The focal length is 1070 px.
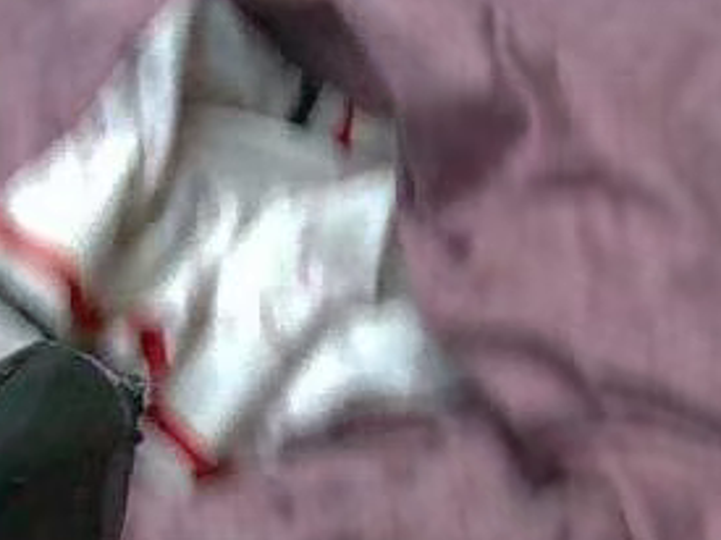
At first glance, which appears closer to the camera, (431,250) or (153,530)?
(153,530)

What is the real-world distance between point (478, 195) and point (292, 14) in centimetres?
7.8

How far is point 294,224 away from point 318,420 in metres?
0.062

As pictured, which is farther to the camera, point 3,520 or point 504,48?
point 504,48

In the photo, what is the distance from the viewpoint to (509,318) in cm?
27.9

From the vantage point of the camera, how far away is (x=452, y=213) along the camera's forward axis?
316mm

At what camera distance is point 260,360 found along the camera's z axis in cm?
31.2

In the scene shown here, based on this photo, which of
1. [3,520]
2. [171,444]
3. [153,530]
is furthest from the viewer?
[171,444]

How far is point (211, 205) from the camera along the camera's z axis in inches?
12.77

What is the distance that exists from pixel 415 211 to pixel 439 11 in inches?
2.41

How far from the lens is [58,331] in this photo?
269 millimetres

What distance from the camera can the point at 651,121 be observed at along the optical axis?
0.307 m

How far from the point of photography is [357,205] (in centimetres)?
33.2

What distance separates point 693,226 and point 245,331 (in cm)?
12.9

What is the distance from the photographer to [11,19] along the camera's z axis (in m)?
0.607

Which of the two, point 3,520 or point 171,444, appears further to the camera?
point 171,444

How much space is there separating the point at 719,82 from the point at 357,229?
0.592 ft

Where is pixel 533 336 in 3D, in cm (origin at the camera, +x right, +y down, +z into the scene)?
(4.5, 1.7, 27.1)

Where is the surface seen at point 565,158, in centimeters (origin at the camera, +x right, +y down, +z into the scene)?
(5.9, -3.1, 30.5)

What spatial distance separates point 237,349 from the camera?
12.26 inches

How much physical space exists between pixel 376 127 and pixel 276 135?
32mm

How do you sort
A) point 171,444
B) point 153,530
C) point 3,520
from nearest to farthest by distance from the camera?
point 3,520, point 153,530, point 171,444

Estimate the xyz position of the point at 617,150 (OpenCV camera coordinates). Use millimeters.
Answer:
(73, -33, 299)
